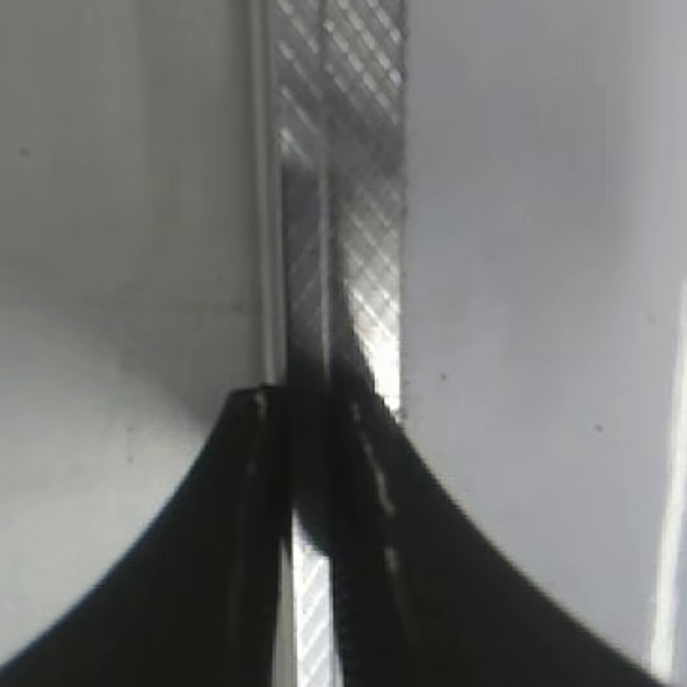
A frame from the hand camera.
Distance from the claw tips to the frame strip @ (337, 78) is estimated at 2.1 in.
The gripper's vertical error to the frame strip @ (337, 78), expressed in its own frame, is 2.1 in up.
